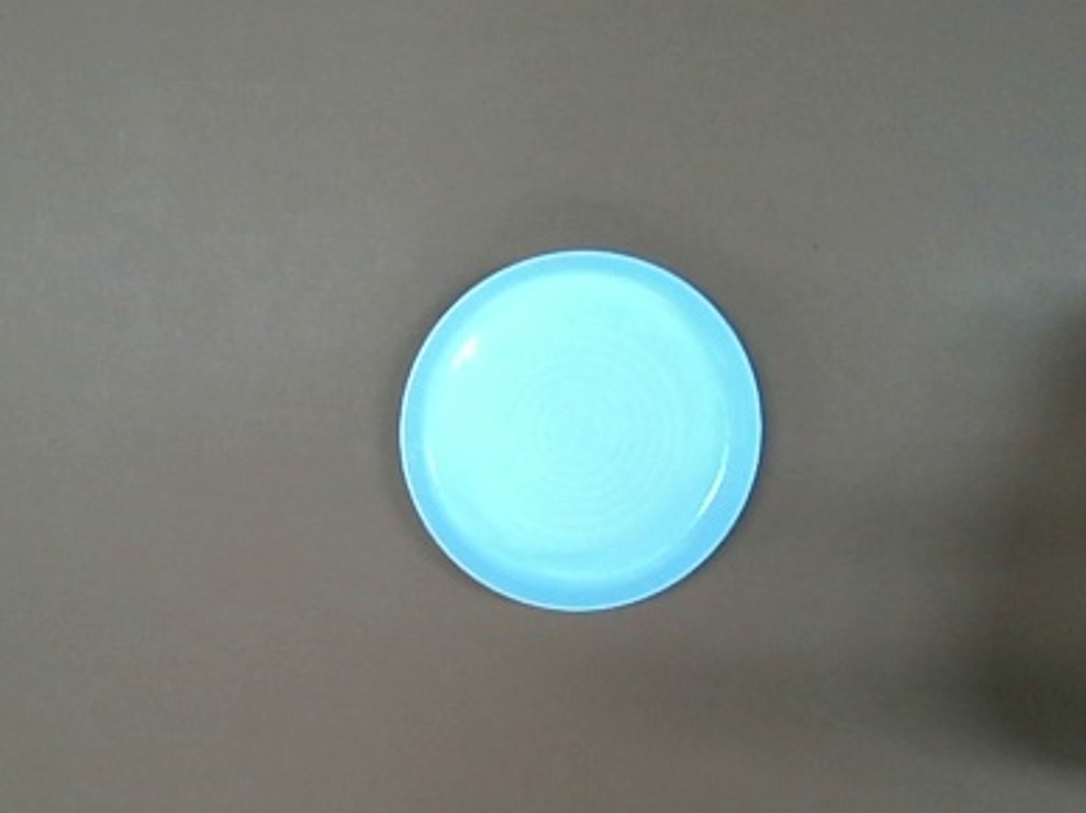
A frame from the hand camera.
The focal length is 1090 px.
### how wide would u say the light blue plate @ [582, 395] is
186mm

